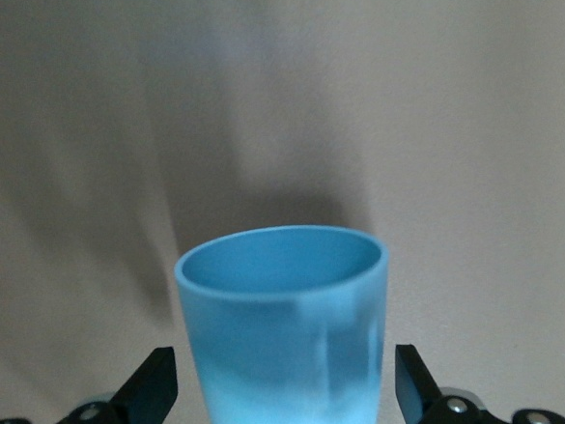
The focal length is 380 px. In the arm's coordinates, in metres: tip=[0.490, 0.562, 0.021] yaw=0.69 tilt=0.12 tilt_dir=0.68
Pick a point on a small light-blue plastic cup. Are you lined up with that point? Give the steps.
Small light-blue plastic cup: pixel (284, 303)
Going straight down, the gripper lands at: (286, 354)
Gap right in the image ≈ -0.003 m
Gap up in the image ≈ 0.039 m
Image right, in the arm's axes = (cos(yaw), sin(yaw)) = (cos(0.69), sin(0.69)) = (0.771, 0.637)
Image up, in the arm's axes = (-sin(yaw), cos(yaw)) = (-0.637, 0.771)
Move = gap right * image right + gap up * image up = -0.003 * (0.771, 0.637) + 0.039 * (-0.637, 0.771) = (-0.027, 0.028) m
New position = tip + move = (0.490, 0.562) + (-0.027, 0.028) = (0.463, 0.590) m
Length of the move = sqrt((-0.027)^2 + 0.028^2) = 0.039 m
Lined up (within 0.02 m)? 0.039 >= 0.02, so no
